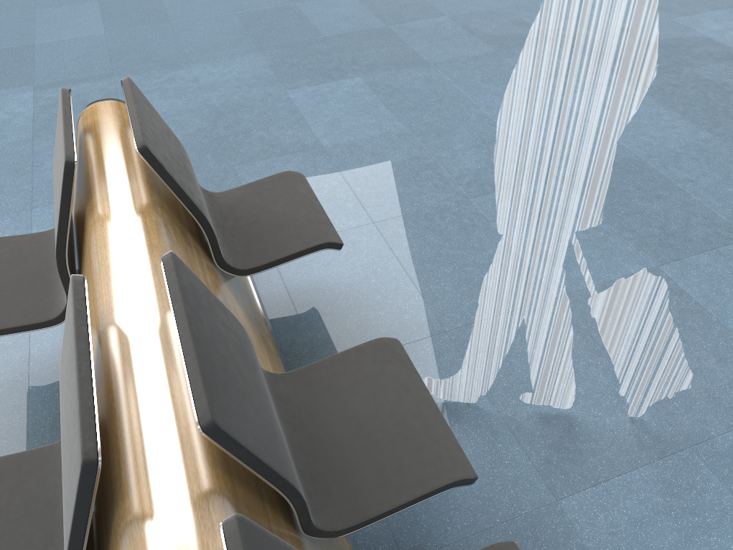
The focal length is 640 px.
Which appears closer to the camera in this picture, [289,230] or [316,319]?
[289,230]

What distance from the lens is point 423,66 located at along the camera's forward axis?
13.7 feet

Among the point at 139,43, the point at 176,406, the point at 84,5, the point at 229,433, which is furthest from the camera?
the point at 84,5

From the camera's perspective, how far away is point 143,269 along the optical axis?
1503mm

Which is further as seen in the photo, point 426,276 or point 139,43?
point 139,43

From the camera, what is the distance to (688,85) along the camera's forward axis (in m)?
3.89

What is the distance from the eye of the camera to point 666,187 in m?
3.08

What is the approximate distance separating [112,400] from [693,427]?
1777mm

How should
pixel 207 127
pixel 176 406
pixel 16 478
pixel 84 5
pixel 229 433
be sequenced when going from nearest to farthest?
pixel 229 433 < pixel 176 406 < pixel 16 478 < pixel 207 127 < pixel 84 5

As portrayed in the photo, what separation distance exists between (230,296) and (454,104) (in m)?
2.25

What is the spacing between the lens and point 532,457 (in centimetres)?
200

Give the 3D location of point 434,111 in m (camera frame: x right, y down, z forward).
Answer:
(0.40, -0.95, 3.71)

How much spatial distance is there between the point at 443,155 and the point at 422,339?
1.32 m

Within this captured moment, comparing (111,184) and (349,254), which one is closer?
(111,184)

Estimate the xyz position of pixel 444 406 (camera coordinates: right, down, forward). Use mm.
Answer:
(264, 442, 2150)

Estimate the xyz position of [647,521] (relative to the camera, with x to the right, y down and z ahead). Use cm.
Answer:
(81, 71, 183)

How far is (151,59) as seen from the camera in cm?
437

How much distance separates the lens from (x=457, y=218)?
2934 mm

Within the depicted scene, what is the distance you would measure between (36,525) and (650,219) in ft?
8.66

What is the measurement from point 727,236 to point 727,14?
2866 millimetres

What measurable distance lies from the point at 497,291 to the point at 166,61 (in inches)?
134

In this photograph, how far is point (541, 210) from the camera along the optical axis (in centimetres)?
161

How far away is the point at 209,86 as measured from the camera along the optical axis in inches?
158
